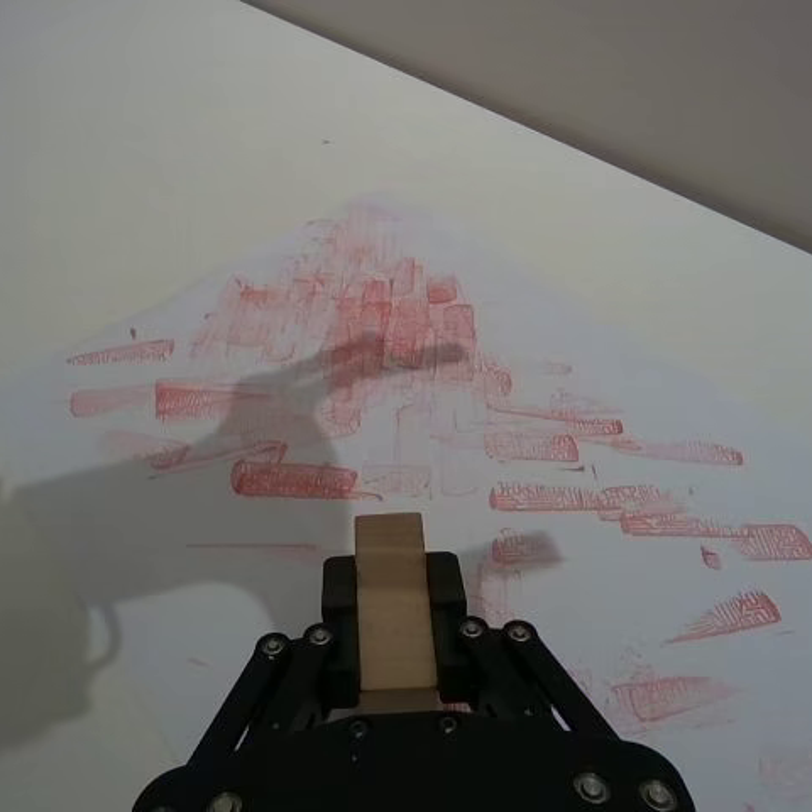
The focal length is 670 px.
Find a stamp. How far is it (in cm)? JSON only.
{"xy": [388, 543], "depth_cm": 16.2}
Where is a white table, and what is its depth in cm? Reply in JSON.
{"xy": [36, 151], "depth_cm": 35.3}
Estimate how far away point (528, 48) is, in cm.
35.3
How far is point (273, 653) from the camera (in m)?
0.140
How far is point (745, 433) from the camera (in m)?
0.229
